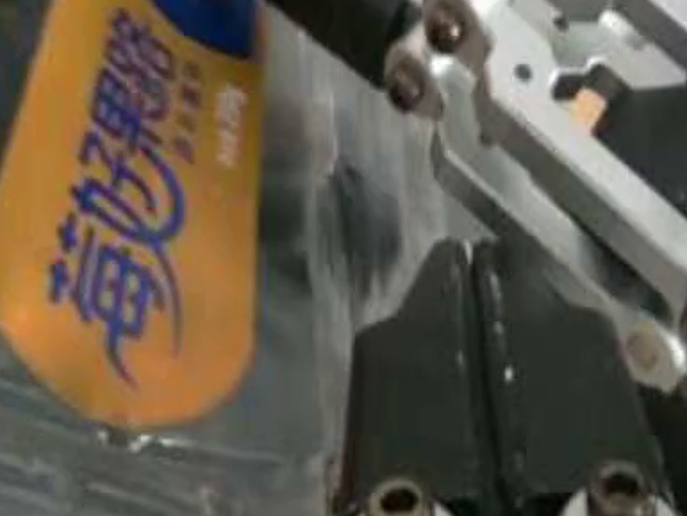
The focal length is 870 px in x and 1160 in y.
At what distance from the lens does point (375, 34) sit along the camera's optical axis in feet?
0.49

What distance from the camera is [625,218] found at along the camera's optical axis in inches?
4.67

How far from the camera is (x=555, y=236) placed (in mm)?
129

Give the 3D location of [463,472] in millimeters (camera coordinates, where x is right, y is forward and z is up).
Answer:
(14, 102, -19)

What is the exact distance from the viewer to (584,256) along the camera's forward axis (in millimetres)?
128

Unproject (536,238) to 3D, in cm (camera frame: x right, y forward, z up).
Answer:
(2.9, 13.0, 0.2)

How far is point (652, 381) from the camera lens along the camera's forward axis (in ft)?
0.41

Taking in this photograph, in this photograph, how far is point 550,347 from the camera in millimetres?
120

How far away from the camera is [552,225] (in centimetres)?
12.9

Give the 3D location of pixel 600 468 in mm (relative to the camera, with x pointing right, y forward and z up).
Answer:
(30, 101, -19)

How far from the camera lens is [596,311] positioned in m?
0.12

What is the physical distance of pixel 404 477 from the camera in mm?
102
